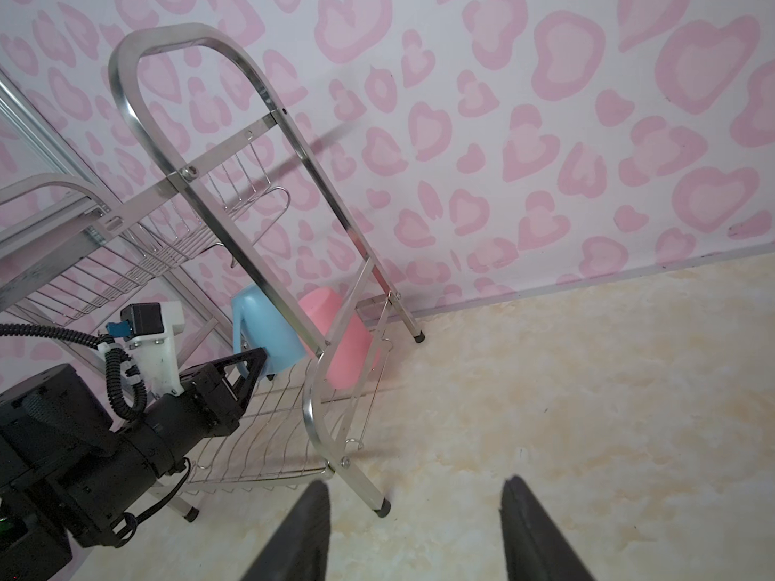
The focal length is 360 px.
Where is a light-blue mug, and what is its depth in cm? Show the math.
Location: (259, 323)
Opposite edges: (231, 301), (287, 369)
Size in the image = √((287 − 231)² + (369 − 301)²) = 88 px
Actual size ≈ 10.6 cm
Distance = focal length × actual size / size in the image = 360 × 10.6 / 88 = 43.4 cm
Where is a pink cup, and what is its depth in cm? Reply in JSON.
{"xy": [323, 301], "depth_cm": 42.4}
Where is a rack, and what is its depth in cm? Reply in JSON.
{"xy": [103, 236], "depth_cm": 21.3}
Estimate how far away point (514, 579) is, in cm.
8.2
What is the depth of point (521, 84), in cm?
38.0
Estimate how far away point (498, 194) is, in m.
0.46
